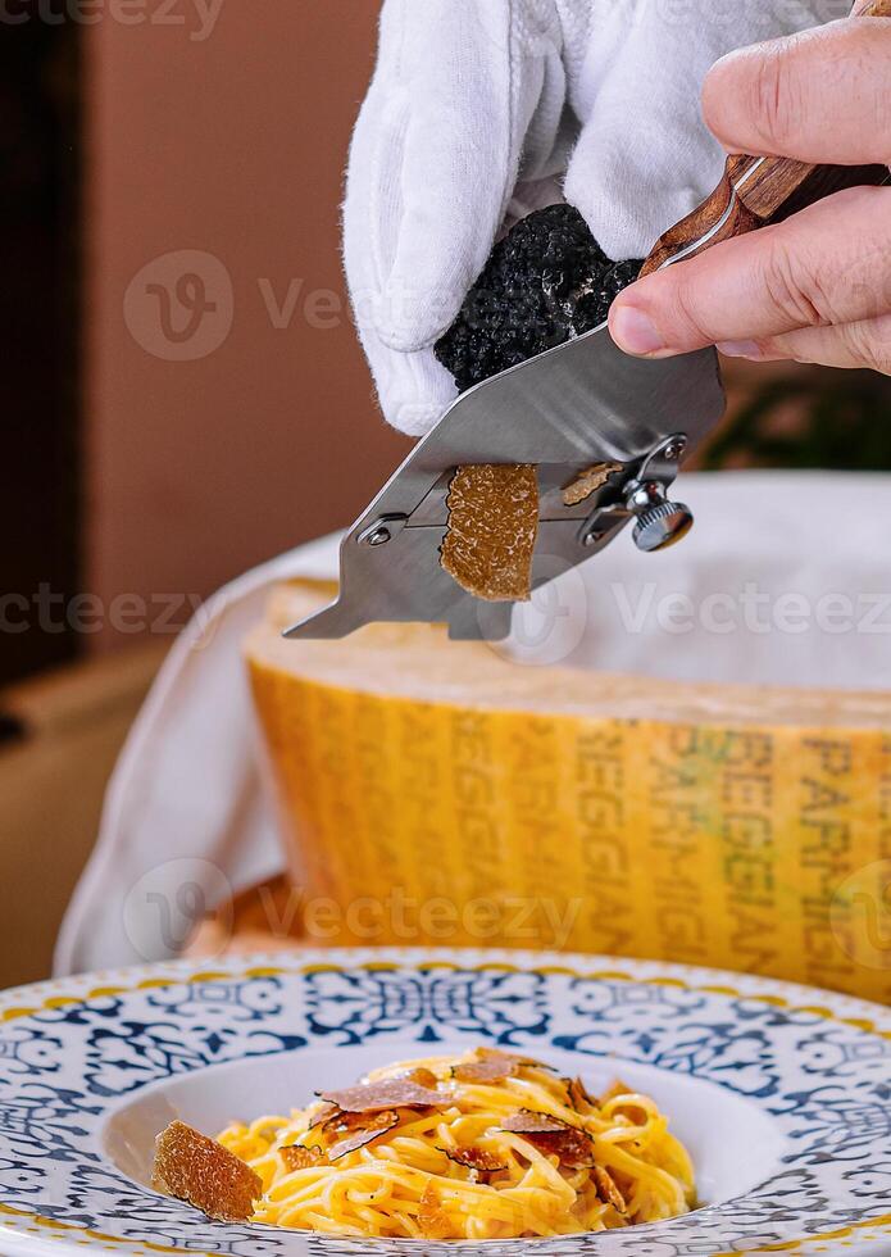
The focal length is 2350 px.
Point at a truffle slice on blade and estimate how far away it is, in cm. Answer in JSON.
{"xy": [492, 530], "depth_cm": 54.9}
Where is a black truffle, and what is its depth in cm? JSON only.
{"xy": [532, 295], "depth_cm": 51.6}
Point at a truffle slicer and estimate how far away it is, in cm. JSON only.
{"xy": [524, 430], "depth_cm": 52.0}
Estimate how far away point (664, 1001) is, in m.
0.702
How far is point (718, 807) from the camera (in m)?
0.730
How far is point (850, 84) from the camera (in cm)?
48.7
